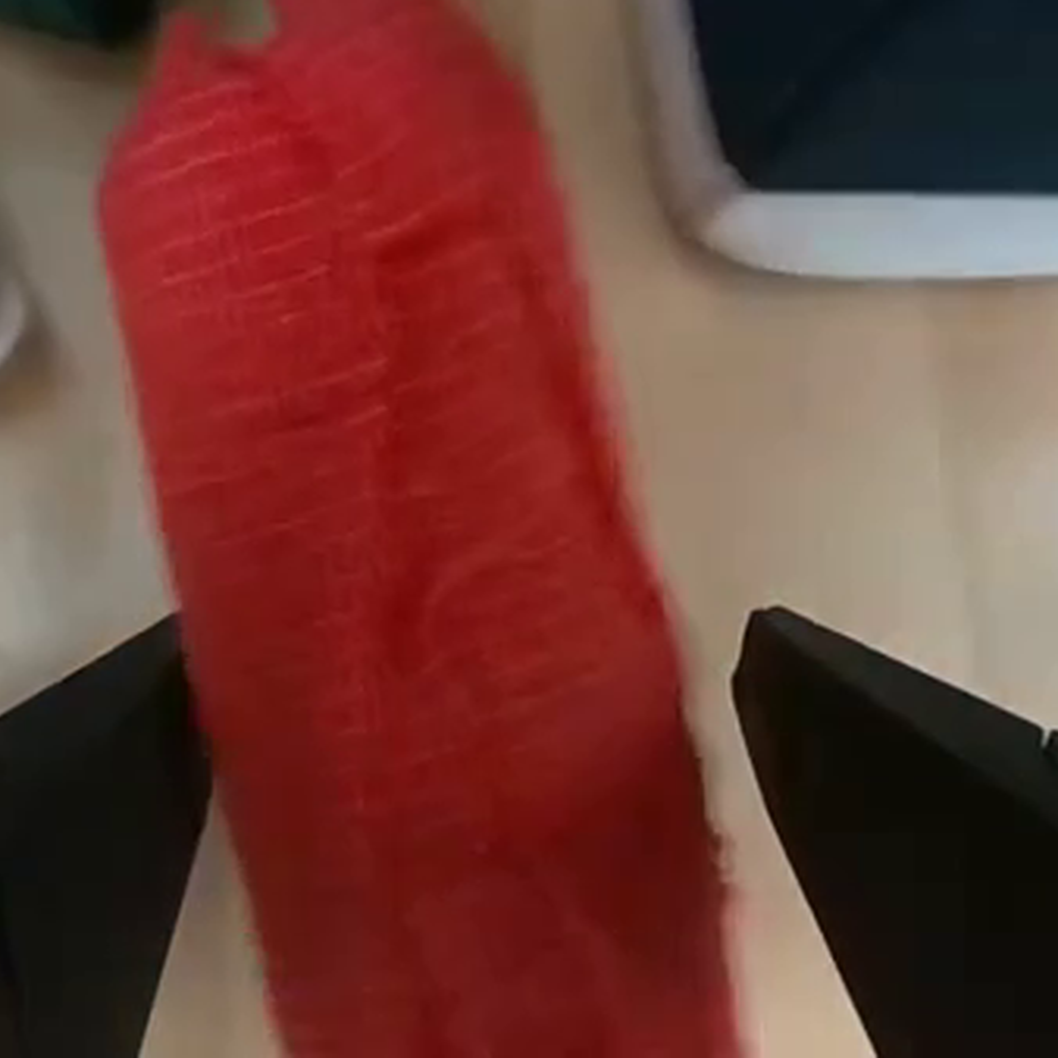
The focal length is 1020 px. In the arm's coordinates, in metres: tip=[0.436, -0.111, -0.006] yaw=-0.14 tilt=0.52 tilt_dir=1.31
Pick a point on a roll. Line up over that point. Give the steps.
Roll: at (414, 527)
Spot straight below the gripper: (509, 668)
Gap right in the picture ≈ -0.011 m
Gap up in the picture ≈ 0.013 m
Picture right, in the arm's axes = (cos(yaw), sin(yaw)) = (cos(-0.14), sin(-0.14)) = (0.990, -0.140)
Picture up, in the arm's axes = (-sin(yaw), cos(yaw)) = (0.140, 0.990)
Move = gap right × picture right + gap up × picture up = -0.011 × (0.990, -0.140) + 0.013 × (0.140, 0.990) = (-0.009, 0.014) m
Target = tip + move = (0.436, -0.111) + (-0.009, 0.014) = (0.427, -0.097) m
Length of the move = √((-0.009)² + 0.014²) = 0.017 m
Already lined up (within 0.02 m)? 0.017 < 0.02, so yes
